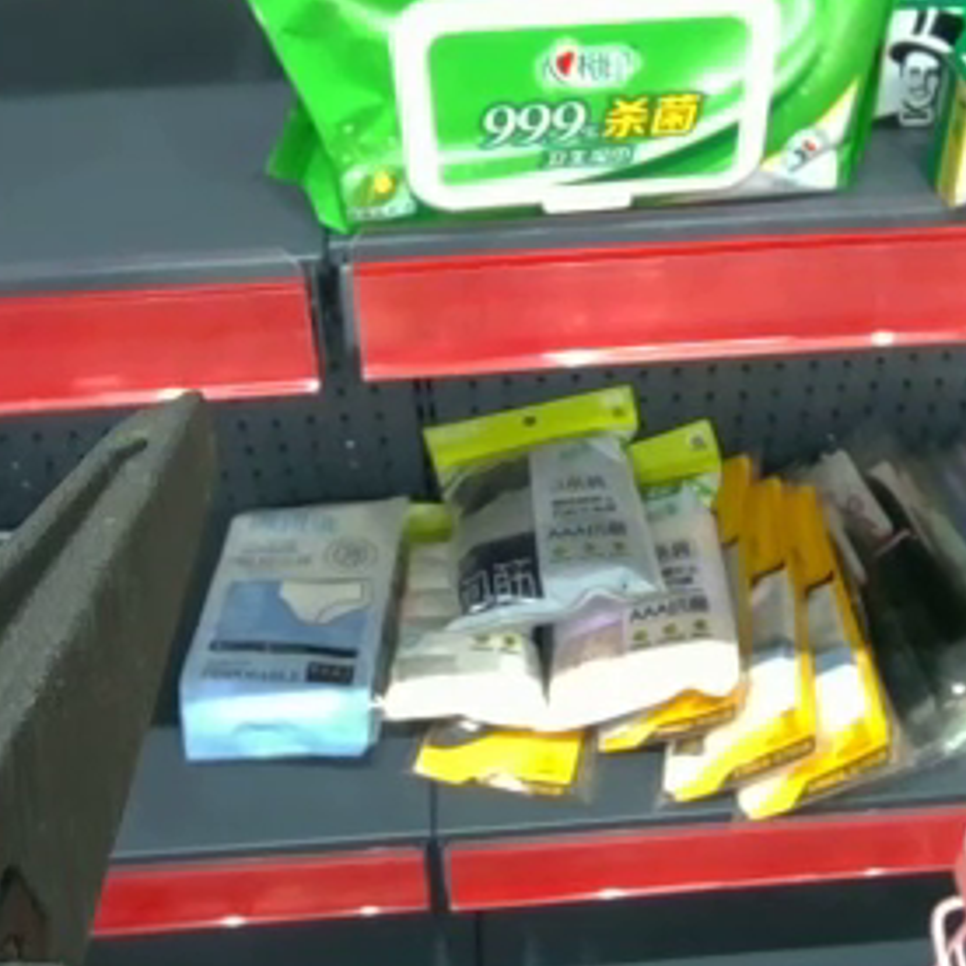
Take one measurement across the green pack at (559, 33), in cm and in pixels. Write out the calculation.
Actual size ~ 18.0 cm
Edge pixels: (279, 49), (887, 15)
Size in pixels = sqrt((887 - 279)**2 + (49 - 15)**2) = 609 px
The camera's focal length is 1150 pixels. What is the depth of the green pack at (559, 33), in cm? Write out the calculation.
Depth = focal length * actual size / size in pixels = 1150 * 18.0 / 609 = 34.0 cm
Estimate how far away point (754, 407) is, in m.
0.803
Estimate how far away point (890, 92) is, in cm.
40.3
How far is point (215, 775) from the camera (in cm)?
69.5
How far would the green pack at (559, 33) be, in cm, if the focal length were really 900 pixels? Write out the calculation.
Depth = focal length * actual size / size in pixels = 900 * 18.0 / 609 = 26.6 cm
